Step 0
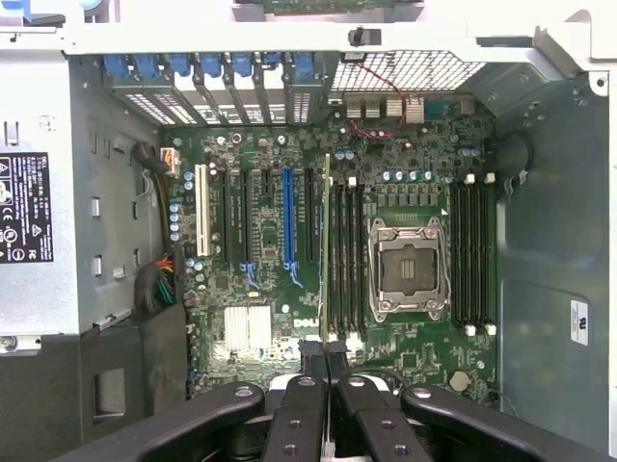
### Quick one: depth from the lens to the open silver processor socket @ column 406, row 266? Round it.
About 37 cm

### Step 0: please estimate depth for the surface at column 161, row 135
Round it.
About 36 cm

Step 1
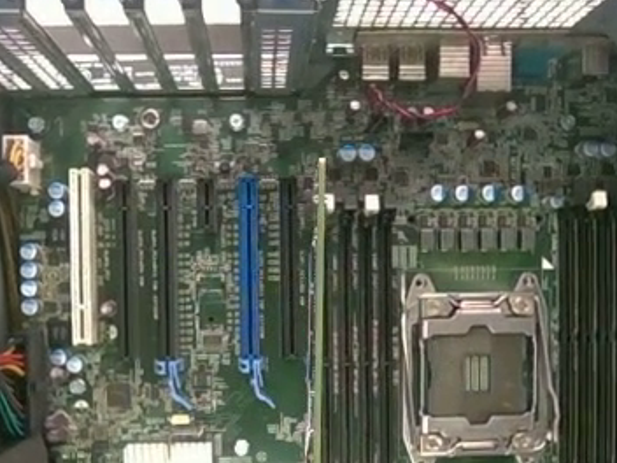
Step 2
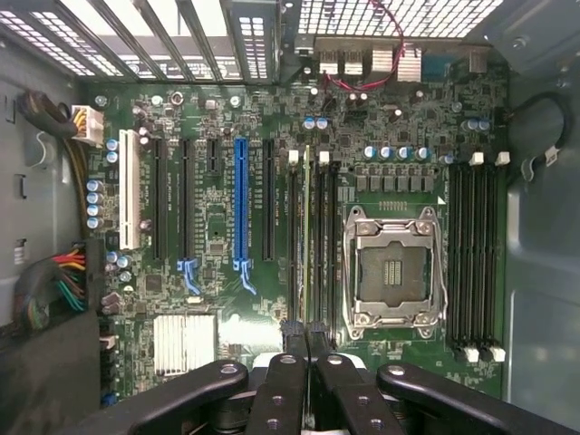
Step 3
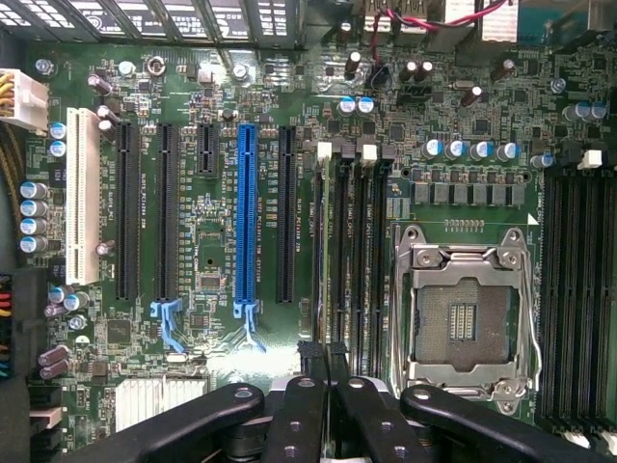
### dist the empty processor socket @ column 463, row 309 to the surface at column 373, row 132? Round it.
About 11 cm

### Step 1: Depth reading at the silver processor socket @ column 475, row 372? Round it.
About 35 cm

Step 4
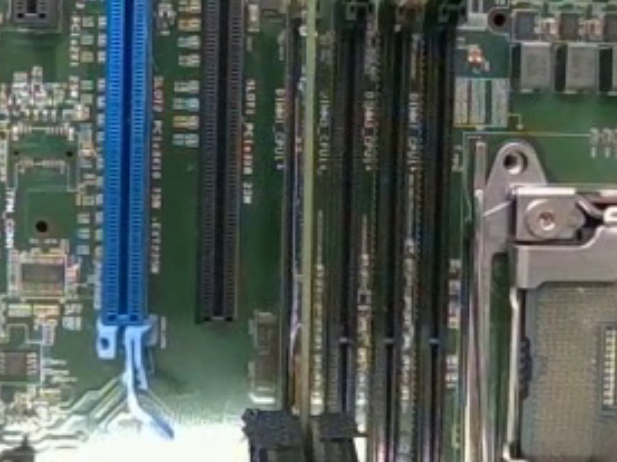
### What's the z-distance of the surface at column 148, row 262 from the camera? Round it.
About 20 cm

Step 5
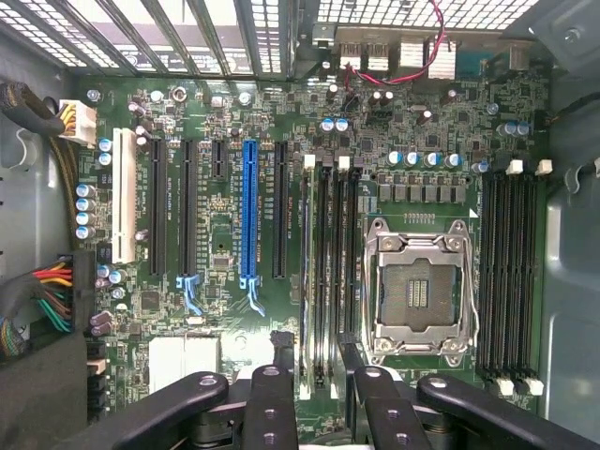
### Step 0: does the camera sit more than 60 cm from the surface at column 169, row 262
No

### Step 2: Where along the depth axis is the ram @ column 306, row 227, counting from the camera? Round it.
About 27 cm

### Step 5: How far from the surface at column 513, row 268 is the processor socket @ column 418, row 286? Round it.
About 7 cm

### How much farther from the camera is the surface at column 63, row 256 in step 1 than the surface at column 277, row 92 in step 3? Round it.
14 cm

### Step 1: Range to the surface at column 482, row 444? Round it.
About 35 cm

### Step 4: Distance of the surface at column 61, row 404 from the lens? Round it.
About 20 cm

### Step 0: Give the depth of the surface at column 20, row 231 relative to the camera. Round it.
About 22 cm

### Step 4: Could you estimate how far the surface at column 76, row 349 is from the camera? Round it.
About 20 cm

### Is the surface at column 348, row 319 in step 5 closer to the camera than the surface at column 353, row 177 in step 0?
Yes

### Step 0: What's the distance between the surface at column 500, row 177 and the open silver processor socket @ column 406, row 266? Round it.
About 13 cm

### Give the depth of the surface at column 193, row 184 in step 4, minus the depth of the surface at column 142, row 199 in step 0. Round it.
-13 cm

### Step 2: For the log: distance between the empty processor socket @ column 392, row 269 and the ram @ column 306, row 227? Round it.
About 7 cm

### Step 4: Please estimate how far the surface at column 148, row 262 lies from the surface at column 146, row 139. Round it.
About 3 cm

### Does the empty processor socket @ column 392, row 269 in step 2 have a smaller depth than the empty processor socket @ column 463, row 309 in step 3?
No

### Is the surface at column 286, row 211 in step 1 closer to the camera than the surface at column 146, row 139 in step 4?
No

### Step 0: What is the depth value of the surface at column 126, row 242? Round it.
About 29 cm

